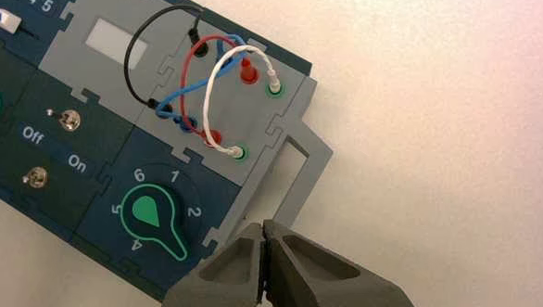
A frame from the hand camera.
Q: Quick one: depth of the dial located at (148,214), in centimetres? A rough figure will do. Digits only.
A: 28
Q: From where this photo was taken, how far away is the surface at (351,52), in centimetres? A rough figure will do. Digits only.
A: 39
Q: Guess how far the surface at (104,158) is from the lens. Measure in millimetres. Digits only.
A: 298
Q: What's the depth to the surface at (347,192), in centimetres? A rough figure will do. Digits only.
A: 37
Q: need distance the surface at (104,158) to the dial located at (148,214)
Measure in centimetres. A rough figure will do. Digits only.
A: 6
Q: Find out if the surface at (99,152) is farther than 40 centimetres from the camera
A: no
